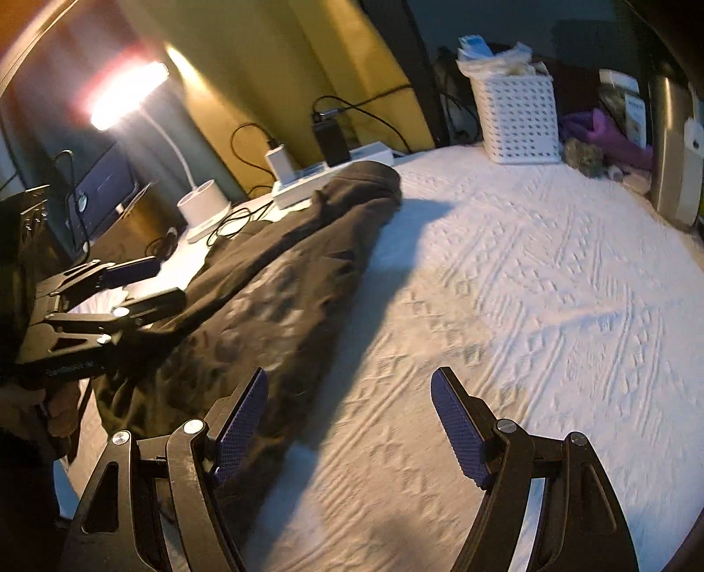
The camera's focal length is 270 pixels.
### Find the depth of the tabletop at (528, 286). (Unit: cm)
Roughly 15.3 centimetres.

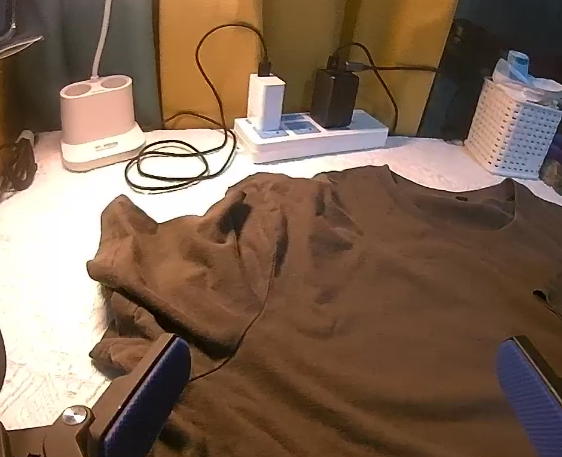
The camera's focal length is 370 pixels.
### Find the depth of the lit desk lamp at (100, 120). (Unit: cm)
Roughly 37.7 centimetres.

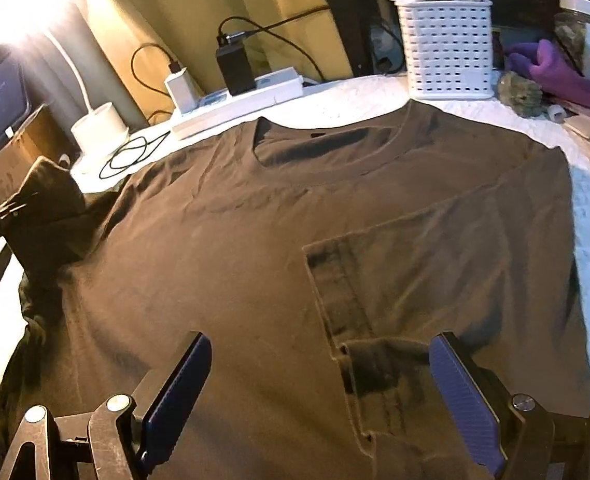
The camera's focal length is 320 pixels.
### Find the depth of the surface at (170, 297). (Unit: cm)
Roughly 21.4 centimetres.

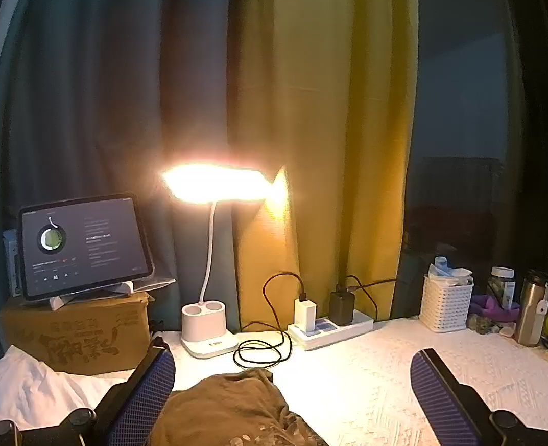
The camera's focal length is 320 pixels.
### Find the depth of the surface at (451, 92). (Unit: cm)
Roughly 82.4 centimetres.

